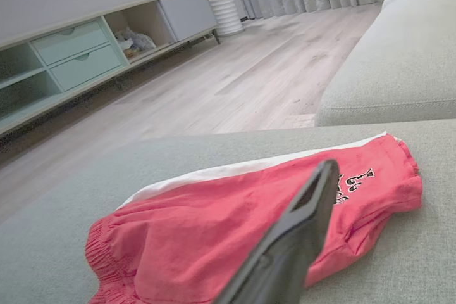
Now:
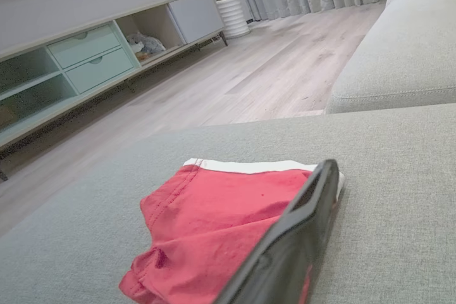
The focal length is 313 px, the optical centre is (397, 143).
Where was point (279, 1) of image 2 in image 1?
[274, 0]
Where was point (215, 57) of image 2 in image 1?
[207, 56]
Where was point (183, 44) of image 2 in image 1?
[173, 41]
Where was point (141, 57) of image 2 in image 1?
[130, 54]
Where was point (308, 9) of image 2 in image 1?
[303, 8]
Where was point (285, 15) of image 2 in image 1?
[280, 14]
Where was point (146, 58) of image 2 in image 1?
[135, 55]
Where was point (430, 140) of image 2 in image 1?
[422, 164]
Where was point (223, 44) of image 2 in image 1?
[215, 42]
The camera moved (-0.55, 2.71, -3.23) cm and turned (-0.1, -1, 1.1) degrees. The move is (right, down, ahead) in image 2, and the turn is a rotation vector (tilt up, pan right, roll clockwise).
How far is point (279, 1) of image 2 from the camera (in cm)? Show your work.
Same point in image 1: (274, 0)
Lens distortion: small
Without the rotation = (274, 0) rotated by (0.1, 1, -1.1) degrees = (277, 3)
Parallax in x = 277 - 279 = -2 px, too small to triangulate
Estimated depth ≈ 368.9 cm
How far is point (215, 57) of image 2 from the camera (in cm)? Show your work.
Same point in image 1: (207, 56)
Lens distortion: small
Without the rotation = (207, 56) rotated by (0.1, 1, -1.1) degrees = (213, 60)
Parallax in y = 60 - 57 = 3 px, too small to triangulate
Estimated depth ≈ 262.3 cm
